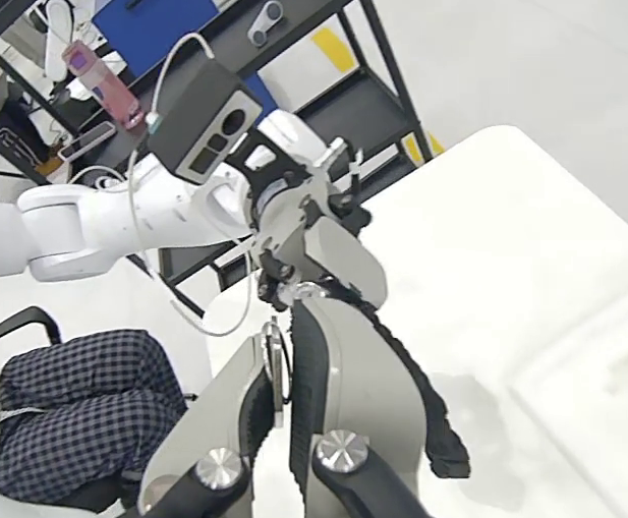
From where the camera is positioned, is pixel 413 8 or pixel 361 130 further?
pixel 413 8

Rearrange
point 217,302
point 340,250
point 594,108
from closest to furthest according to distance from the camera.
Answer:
1. point 340,250
2. point 217,302
3. point 594,108

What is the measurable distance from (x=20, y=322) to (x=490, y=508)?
3.656ft

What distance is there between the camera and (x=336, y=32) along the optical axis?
2.338 metres

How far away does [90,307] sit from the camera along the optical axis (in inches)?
88.34

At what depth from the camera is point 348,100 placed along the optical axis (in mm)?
1408

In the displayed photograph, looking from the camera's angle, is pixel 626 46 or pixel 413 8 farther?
pixel 413 8

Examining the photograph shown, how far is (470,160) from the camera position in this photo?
30.09 inches

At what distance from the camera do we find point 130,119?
123.7 cm

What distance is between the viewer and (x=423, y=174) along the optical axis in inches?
31.19

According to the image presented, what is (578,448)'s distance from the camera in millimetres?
445

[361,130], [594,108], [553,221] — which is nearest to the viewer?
[553,221]

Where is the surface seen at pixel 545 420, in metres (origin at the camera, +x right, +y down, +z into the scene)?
(0.232, 0.161, 0.473)

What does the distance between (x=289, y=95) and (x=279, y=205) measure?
6.474ft

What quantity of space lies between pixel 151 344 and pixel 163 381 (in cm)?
9.6

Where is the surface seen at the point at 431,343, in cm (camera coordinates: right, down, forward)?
(14.8, 10.8, 62.3)

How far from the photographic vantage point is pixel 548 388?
1.621 ft

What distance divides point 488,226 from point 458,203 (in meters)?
0.066

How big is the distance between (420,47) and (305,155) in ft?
6.024

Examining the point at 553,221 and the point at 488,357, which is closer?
the point at 488,357

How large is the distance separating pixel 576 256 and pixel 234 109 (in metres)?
0.475

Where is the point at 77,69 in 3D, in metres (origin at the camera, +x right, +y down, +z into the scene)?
(-0.532, -0.423, 1.118)

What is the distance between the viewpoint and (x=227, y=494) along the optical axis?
76 mm
